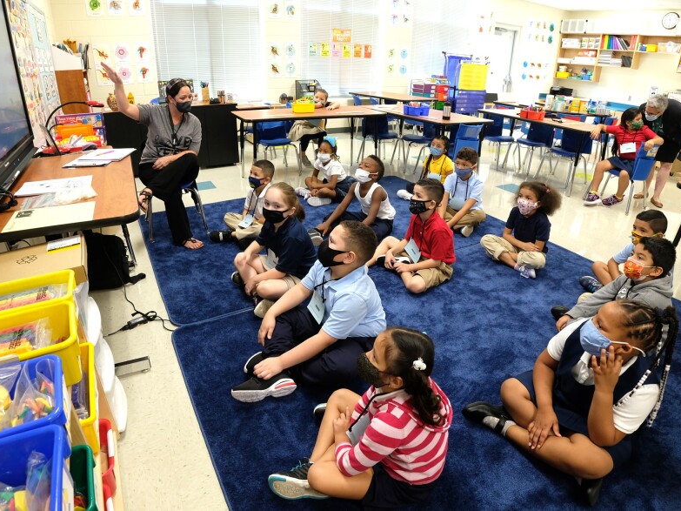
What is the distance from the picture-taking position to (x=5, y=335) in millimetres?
1269

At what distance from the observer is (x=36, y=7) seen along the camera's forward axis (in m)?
4.16

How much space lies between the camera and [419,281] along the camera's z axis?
2933mm

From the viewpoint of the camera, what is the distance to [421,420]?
1.31 meters

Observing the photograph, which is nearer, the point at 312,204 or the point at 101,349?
the point at 101,349

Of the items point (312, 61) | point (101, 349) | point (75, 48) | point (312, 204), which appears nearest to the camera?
point (101, 349)

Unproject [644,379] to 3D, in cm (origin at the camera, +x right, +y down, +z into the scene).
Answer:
(107, 44, 153)

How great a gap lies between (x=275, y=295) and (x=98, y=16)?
18.2 feet

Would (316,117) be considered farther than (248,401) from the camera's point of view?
Yes

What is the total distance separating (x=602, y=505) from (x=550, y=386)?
43 cm

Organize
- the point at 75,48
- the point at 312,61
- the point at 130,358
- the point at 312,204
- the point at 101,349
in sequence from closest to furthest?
1. the point at 101,349
2. the point at 130,358
3. the point at 312,204
4. the point at 75,48
5. the point at 312,61

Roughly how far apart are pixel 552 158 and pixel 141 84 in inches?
253

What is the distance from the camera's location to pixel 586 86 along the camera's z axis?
34.2ft

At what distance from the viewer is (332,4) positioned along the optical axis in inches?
302

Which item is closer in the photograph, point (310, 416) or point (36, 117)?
point (310, 416)

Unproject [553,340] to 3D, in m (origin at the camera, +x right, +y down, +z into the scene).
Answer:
(0.88, 0.35, 1.79)

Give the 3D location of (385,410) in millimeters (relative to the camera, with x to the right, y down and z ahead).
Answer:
(137, 467, 1320)

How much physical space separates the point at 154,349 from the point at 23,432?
150 cm

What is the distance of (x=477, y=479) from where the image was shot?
166 centimetres

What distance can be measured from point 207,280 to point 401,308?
135 cm

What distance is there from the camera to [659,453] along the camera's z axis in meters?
1.81

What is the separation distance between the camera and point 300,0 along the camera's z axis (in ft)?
24.0

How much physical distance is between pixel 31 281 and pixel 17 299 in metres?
0.10
